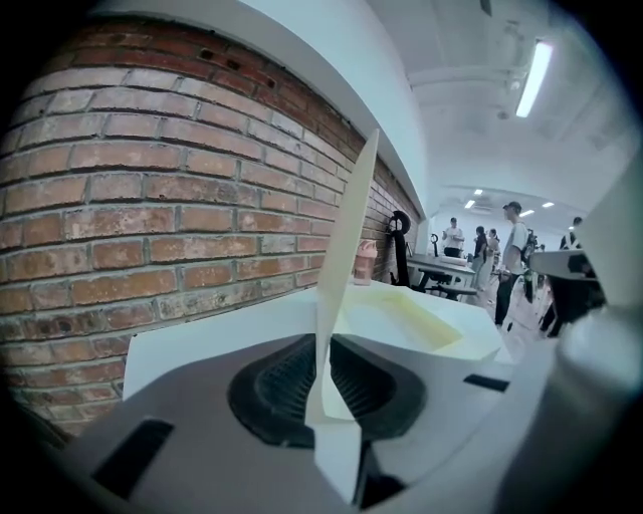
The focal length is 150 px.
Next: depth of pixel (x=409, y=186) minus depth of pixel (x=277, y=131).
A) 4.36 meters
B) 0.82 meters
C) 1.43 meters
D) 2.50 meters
B) 0.82 meters
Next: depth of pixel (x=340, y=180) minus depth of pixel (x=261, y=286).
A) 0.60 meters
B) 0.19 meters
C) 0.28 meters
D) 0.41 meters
B) 0.19 meters
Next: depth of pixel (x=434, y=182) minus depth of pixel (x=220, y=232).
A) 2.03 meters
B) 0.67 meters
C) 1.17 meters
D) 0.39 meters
A) 2.03 meters
